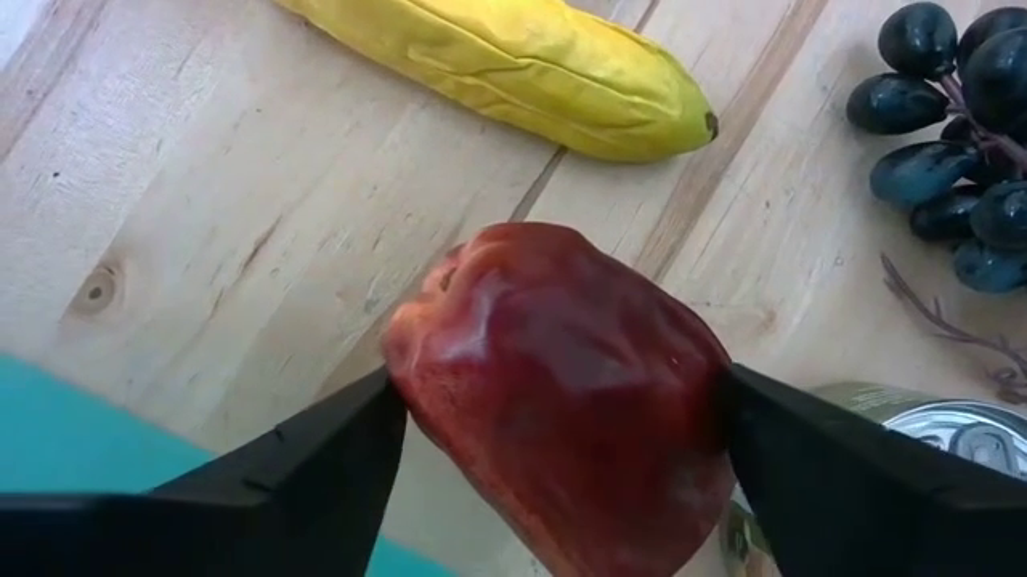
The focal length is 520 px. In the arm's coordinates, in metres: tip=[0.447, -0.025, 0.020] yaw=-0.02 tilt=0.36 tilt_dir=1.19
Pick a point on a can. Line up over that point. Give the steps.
Can: pixel (974, 430)
Where the gripper would land: (566, 382)
Offset right in the image ≈ 0.104 m
Offset up in the image ≈ -0.016 m
Image right, in the arm's axes = (cos(yaw), sin(yaw)) = (cos(-0.02), sin(-0.02)) = (1.000, -0.020)
Image up, in the arm's axes = (-sin(yaw), cos(yaw)) = (0.020, 1.000)
Move = offset right × image right + offset up × image up = 0.104 × (1.000, -0.020) + (-0.016) × (0.020, 1.000) = (0.104, -0.018) m
New position = tip + move = (0.447, -0.025) + (0.104, -0.018) = (0.551, -0.043) m
Distance to move = √(0.104² + (-0.018)²) = 0.106 m
Lined up already (within 0.02 m)? 0.106 ≥ 0.02, so no
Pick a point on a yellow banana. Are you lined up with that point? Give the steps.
Yellow banana: pixel (551, 69)
Where the gripper would land: (566, 382)
Offset right in the image ≈ -0.001 m
Offset up in the image ≈ 0.069 m
Image right, in the arm's axes = (cos(yaw), sin(yaw)) = (cos(-0.02), sin(-0.02)) = (1.000, -0.020)
Image up, in the arm's axes = (-sin(yaw), cos(yaw)) = (0.020, 1.000)
Move = offset right × image right + offset up × image up = -0.001 × (1.000, -0.020) + 0.069 × (0.020, 1.000) = (0.000, 0.069) m
New position = tip + move = (0.447, -0.025) + (0.000, 0.069) = (0.447, 0.044) m
Distance to move = √(0.000² + 0.069²) = 0.069 m
Lined up (within 0.02 m)? 0.069 ≥ 0.02, so no
